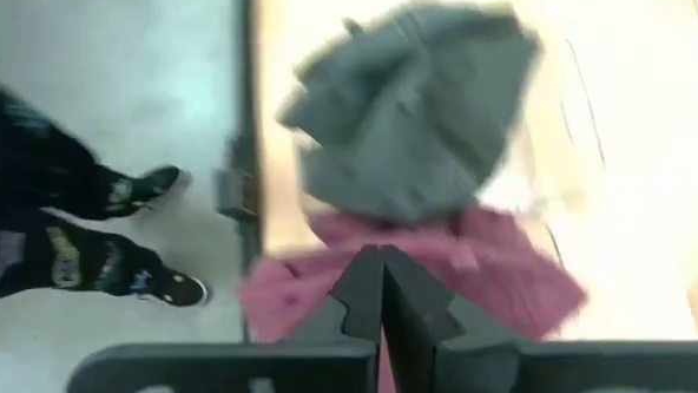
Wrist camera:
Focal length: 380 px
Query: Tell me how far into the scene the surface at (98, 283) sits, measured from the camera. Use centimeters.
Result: 90.1 cm
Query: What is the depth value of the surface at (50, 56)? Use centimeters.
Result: 158.2 cm
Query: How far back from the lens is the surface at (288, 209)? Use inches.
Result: 17.0 in
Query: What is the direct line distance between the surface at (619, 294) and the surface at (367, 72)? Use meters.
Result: 0.331 m
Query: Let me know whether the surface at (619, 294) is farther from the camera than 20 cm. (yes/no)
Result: Yes
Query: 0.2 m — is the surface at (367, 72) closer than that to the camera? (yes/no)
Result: No
